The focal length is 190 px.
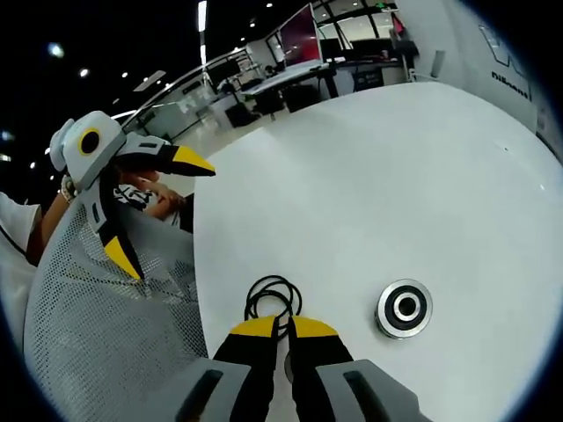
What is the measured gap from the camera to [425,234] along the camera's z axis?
0.448 feet

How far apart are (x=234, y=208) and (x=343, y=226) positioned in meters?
0.152

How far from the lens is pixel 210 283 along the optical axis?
18.5 centimetres

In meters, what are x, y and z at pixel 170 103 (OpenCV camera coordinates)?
(-3.102, -3.302, 3.584)

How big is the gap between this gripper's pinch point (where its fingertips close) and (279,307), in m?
0.023

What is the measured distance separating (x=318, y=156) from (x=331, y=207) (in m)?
0.112

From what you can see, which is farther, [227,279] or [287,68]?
[287,68]

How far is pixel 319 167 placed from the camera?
0.821ft

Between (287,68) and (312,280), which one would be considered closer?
(312,280)

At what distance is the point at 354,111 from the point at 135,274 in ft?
1.620

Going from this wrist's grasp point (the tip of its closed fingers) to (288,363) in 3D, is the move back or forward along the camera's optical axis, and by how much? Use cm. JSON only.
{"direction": "back", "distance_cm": 2.7}

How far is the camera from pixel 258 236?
206 millimetres

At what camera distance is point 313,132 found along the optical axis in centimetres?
33.5

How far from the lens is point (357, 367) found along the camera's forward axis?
0.161ft

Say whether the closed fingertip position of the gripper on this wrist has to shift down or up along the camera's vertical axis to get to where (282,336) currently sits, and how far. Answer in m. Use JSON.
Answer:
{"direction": "down", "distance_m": 0.027}

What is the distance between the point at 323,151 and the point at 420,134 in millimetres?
186

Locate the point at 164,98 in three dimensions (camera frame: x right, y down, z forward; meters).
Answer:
(-3.283, -3.436, 3.444)

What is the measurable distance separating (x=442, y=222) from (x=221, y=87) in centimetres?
393.1

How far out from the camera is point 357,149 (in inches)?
9.89

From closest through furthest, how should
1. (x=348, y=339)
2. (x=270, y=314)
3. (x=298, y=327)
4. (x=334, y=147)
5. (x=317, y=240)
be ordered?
(x=298, y=327) → (x=348, y=339) → (x=270, y=314) → (x=317, y=240) → (x=334, y=147)

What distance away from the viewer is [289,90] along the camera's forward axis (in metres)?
2.140

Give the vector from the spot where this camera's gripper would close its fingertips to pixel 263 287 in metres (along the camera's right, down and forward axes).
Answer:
(-0.022, -0.003, 0.037)

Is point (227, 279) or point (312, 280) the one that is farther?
point (227, 279)

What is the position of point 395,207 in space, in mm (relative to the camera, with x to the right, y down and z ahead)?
(115, -16, 167)

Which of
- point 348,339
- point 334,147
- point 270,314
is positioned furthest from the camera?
point 334,147

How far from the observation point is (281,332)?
0.131 metres

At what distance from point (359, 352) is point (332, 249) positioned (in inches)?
3.66
